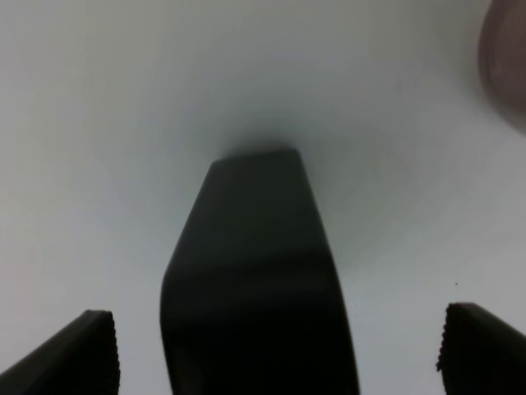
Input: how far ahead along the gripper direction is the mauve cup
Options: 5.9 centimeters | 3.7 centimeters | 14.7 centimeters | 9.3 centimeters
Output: 5.9 centimeters
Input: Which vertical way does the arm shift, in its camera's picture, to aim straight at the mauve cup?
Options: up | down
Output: up
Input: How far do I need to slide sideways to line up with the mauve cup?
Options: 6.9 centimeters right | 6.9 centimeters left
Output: 6.9 centimeters right
